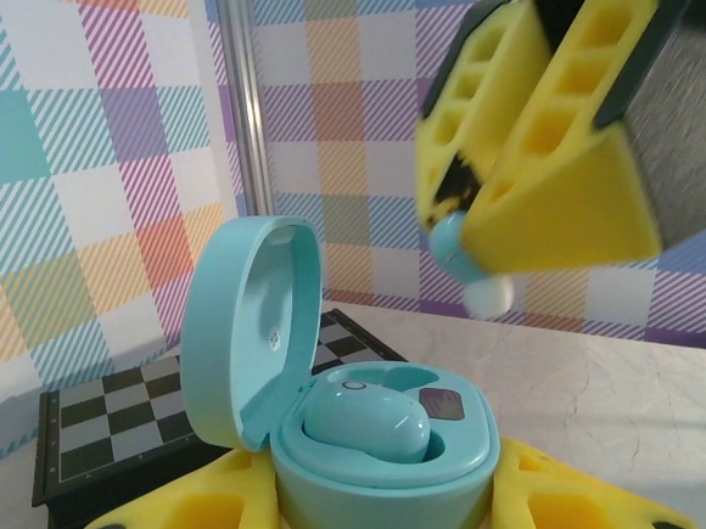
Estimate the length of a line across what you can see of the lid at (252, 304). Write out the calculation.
Actual size: about 3.7 cm
Endpoints: (241, 448), (259, 216)
Size in pixels = sqrt((259 - 241)^2 + (448 - 216)^2) = 233 px
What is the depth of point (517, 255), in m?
0.105
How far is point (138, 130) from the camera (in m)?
0.629
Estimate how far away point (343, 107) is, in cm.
75.3
